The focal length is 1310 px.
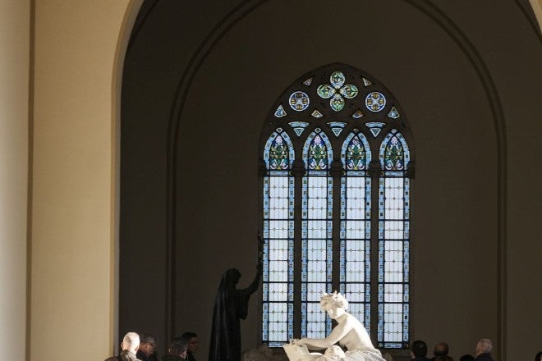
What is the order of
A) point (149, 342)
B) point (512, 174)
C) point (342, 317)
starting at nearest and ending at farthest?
point (342, 317) < point (149, 342) < point (512, 174)

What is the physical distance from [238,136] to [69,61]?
7.34 metres

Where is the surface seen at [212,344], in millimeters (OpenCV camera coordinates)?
(-731, 2042, 16311)

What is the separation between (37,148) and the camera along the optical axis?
45.4 ft

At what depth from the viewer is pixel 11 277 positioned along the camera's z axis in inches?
516

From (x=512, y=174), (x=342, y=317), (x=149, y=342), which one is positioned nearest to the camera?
(x=342, y=317)

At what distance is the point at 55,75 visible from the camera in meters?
13.9

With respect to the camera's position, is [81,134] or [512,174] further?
[512,174]

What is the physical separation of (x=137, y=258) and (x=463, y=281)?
16.8ft

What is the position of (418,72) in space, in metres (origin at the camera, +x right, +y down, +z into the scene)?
(2.37, -1.74, 20.96)

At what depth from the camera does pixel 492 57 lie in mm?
20335

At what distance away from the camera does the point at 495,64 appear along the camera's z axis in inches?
799

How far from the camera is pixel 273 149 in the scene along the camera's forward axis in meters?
21.5

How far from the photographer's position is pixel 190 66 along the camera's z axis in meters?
20.9

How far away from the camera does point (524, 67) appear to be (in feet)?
66.1

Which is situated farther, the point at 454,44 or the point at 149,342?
the point at 454,44

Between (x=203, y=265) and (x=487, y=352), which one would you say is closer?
(x=487, y=352)

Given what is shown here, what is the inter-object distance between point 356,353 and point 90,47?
15.7 ft

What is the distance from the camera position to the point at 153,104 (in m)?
20.7

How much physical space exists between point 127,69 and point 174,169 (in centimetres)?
173

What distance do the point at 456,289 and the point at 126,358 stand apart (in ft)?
31.4

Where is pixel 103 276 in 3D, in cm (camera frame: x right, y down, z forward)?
(-174, 99, 1366)

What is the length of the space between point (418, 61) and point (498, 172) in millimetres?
2240
